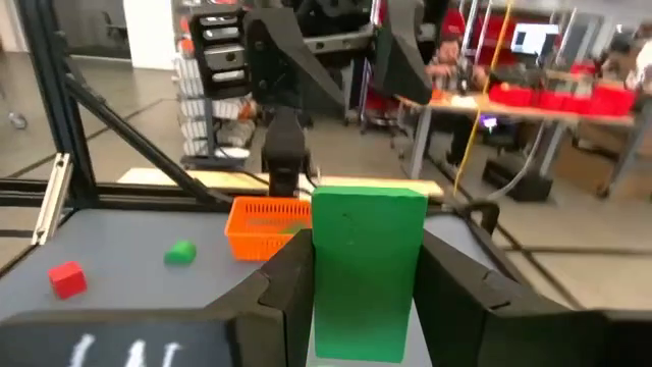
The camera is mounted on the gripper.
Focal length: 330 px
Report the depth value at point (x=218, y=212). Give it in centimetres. 61.8 cm
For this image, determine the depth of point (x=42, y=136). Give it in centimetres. 293.9 cm
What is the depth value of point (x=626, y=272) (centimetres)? 198.0 cm
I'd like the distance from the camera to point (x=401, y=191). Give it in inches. 3.5 in
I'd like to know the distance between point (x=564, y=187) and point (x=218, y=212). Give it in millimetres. 3478 mm
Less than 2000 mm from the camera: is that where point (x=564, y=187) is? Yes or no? No
